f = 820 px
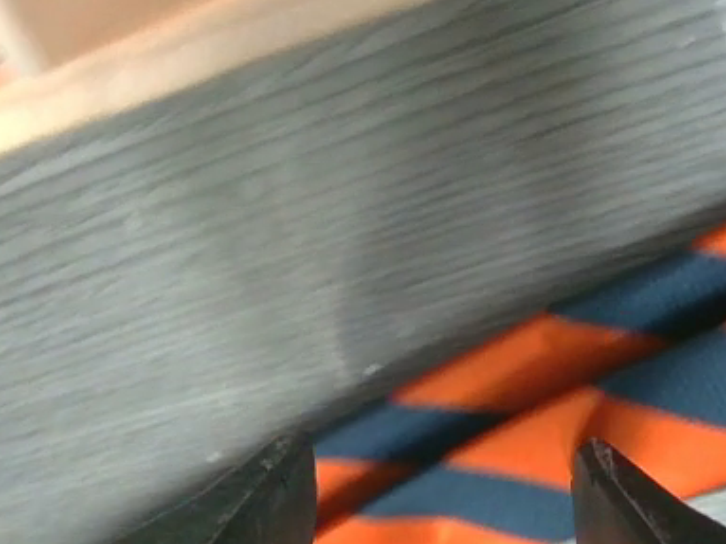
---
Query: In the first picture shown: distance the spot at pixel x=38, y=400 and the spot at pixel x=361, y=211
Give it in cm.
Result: approximately 8.8 centimeters
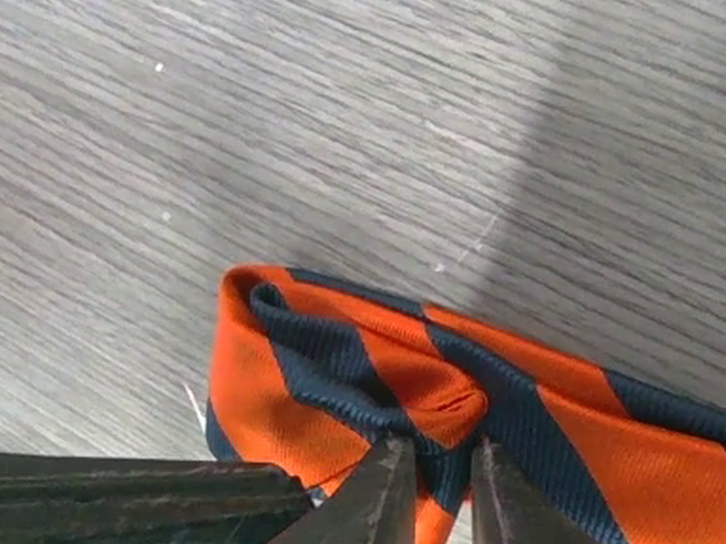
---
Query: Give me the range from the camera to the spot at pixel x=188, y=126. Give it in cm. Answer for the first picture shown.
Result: approximately 14.3 centimeters
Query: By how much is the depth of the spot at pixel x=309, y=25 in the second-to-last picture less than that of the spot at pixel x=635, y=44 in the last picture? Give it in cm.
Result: 3.4 centimeters
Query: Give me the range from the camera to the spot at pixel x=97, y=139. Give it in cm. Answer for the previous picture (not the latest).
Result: approximately 14.8 centimeters
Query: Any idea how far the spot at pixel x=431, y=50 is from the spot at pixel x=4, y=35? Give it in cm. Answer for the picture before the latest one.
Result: approximately 6.3 centimeters
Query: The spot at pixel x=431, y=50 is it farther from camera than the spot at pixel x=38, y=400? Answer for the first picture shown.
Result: no
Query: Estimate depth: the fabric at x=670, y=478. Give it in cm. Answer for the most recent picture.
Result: approximately 12.1 centimeters
